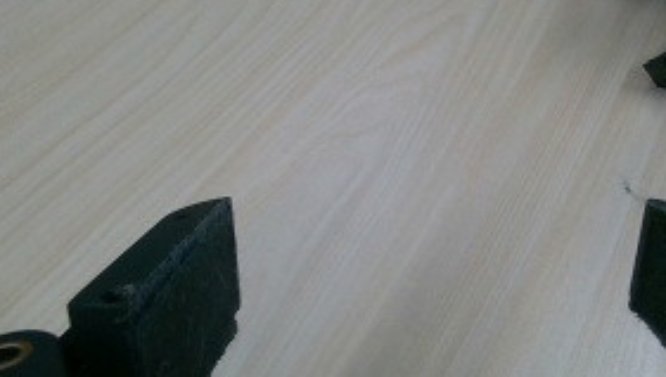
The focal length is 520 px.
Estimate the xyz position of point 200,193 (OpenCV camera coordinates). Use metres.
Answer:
(-0.063, 0.002, 0.256)

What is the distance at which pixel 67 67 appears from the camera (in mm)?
309

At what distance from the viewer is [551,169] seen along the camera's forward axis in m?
0.25

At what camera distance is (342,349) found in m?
0.21

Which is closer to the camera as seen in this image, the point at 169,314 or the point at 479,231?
the point at 169,314

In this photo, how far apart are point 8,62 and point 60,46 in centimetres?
2.8

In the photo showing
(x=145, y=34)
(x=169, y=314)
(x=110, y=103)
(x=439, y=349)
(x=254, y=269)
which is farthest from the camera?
(x=145, y=34)

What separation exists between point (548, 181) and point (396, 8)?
147 mm

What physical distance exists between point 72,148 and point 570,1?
0.30 m

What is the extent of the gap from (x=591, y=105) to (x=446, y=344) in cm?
15.7

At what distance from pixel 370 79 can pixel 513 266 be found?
0.13 metres

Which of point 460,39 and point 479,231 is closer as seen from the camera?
point 479,231

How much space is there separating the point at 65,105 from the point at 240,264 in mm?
140

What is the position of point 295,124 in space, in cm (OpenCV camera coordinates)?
(-1.9, -3.4, 27.5)

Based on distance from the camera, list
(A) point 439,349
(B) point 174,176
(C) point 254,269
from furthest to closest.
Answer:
(B) point 174,176
(C) point 254,269
(A) point 439,349

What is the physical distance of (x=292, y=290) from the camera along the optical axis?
22.7 centimetres

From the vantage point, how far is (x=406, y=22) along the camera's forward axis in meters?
0.31

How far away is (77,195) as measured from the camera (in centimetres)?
26.1

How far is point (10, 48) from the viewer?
1.048 ft

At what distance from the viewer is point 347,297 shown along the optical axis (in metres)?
0.22

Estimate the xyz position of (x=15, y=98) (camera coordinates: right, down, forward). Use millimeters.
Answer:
(-170, -49, 299)

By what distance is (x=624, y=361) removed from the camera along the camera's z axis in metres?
0.20

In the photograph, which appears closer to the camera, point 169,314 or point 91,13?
point 169,314
